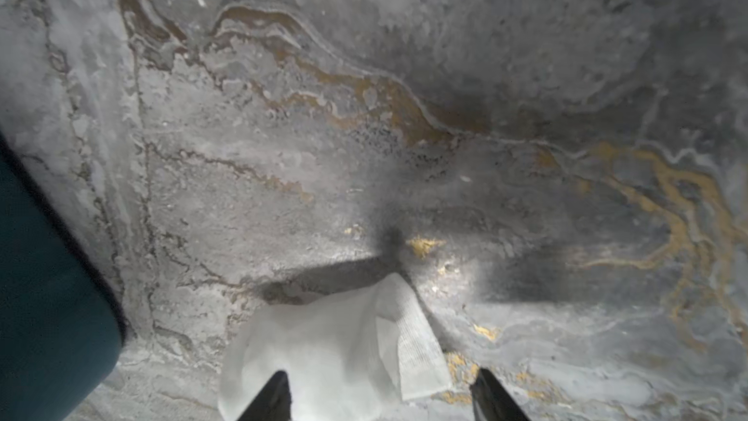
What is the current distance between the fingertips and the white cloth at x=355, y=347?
1.5 centimetres

